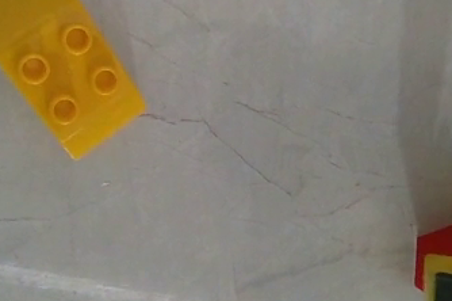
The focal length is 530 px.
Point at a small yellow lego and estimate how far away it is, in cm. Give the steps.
Location: (34, 25)
Edge pixels: (16, 87), (96, 29)
Span in the image = √((96 − 16)² + (87 − 29)²) = 99 px
Real span ≈ 3.1 cm
Depth = focal length × real span / span in the image = 530 × 3.1 / 99 = 16.6 cm
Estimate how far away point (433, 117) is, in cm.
26.8
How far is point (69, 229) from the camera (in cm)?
20.6
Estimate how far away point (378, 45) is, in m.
0.241
